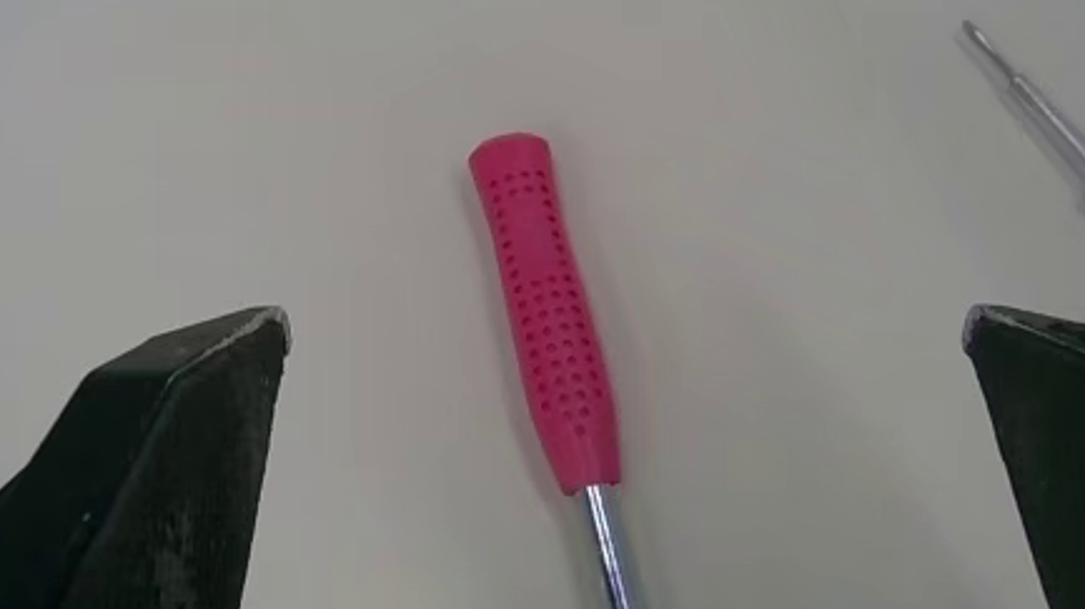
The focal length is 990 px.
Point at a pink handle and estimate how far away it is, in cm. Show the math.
Pixel: (550, 314)
Opposite edges: (510, 321), (588, 302)
Size in pixels = sqrt((588 - 510)^2 + (321 - 302)^2) = 80 px
Physical size ≈ 2.1 cm
Distance from the camera = focal length * physical size / size in pixels = 990 * 2.1 / 80 = 26.0 cm
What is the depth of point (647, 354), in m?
0.262
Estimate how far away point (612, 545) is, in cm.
23.4
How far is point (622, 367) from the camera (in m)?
0.261
